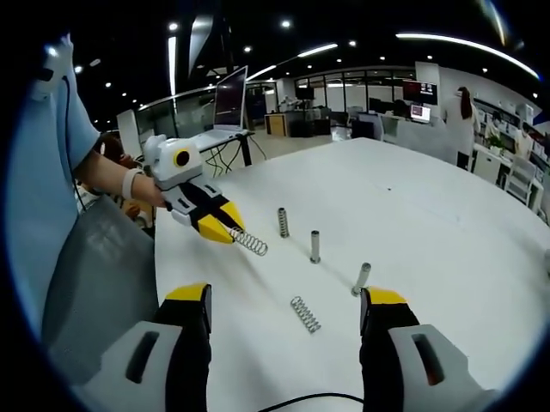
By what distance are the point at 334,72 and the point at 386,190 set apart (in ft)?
20.069

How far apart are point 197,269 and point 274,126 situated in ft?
17.164

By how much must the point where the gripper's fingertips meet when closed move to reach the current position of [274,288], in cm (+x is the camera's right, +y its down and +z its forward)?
(-1.5, 5.0, 11.6)

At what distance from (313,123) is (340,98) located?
159.0cm

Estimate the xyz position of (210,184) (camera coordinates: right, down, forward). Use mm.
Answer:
(-110, -40, 265)

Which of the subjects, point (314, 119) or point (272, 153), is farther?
point (314, 119)

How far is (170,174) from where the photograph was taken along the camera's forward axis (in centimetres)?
21.9

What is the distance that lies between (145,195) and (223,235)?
178mm

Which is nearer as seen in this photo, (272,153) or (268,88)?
(272,153)

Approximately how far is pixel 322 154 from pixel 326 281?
62.2 cm

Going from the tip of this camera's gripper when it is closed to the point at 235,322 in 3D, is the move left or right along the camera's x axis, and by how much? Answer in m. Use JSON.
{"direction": "left", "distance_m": 0.064}

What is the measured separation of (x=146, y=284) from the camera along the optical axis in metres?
0.253

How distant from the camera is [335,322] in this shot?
18.6 cm

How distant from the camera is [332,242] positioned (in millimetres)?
308

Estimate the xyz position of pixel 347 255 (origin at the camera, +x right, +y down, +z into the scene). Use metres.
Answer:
(0.107, 0.075, 0.278)

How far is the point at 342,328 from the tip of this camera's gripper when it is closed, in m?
0.118

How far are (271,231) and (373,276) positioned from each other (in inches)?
8.05

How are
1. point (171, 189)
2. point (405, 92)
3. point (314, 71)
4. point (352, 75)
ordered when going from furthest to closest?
point (314, 71) → point (352, 75) → point (405, 92) → point (171, 189)

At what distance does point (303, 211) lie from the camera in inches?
15.69

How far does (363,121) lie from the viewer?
386.6 cm

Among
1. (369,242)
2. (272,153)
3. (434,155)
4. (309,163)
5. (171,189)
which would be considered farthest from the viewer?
(272,153)

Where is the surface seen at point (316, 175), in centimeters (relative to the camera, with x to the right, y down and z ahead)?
(10.8, -10.8, 56.3)

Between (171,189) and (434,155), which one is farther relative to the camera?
(434,155)

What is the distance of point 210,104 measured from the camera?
4.855m

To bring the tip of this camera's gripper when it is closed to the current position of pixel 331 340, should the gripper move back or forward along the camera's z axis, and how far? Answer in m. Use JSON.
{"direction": "forward", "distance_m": 0.041}

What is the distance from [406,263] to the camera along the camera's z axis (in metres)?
0.238

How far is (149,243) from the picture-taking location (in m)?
0.338
